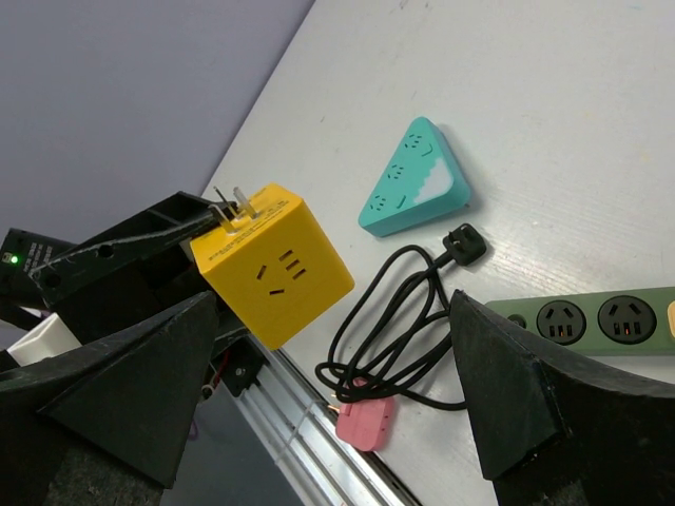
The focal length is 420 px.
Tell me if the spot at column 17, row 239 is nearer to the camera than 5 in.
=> No.
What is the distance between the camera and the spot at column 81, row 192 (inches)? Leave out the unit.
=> 27.2
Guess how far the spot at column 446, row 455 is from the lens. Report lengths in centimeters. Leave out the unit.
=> 37.9
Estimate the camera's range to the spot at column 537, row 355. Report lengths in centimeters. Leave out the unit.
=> 8.7
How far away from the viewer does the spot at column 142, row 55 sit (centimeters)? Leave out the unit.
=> 66.9
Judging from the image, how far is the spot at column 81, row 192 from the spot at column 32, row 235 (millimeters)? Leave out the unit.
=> 446
